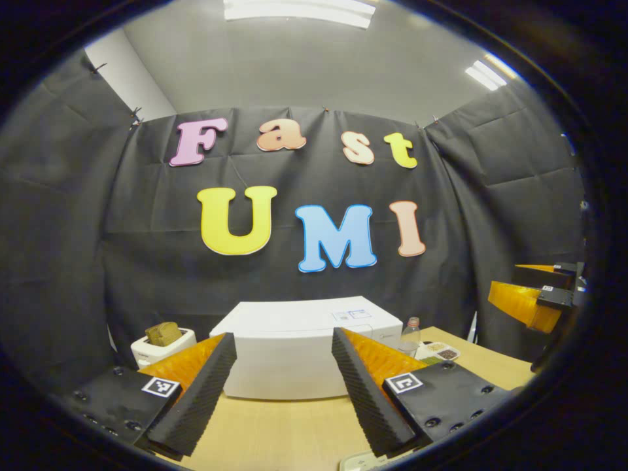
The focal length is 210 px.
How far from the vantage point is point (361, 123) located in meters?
1.138

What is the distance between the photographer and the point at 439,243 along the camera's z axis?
1017 millimetres

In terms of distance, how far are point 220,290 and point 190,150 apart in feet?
2.754

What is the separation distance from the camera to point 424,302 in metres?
0.922

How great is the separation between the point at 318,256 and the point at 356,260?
180mm

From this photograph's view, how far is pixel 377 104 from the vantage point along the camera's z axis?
2.060 meters

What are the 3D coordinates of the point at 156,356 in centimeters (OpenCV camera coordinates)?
(-38.9, 36.2, 33.1)

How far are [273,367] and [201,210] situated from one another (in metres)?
0.785

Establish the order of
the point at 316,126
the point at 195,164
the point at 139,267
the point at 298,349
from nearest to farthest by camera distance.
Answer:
the point at 298,349
the point at 139,267
the point at 195,164
the point at 316,126

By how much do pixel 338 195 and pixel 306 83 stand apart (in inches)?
81.89

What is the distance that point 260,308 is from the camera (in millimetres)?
585

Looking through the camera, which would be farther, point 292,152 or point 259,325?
point 292,152

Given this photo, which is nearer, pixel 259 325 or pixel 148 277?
pixel 259 325

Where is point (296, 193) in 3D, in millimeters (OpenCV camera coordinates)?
(-81, -225, 957)

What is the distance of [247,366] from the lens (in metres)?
0.368

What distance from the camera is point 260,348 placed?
37.6 cm

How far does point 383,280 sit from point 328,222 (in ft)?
1.346

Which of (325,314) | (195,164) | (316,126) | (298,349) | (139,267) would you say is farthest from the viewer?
(316,126)

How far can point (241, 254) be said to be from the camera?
2.817 feet

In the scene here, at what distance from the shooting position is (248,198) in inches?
35.85

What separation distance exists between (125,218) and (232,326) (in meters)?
0.800

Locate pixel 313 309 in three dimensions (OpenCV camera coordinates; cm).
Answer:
(0.3, 24.4, 57.1)
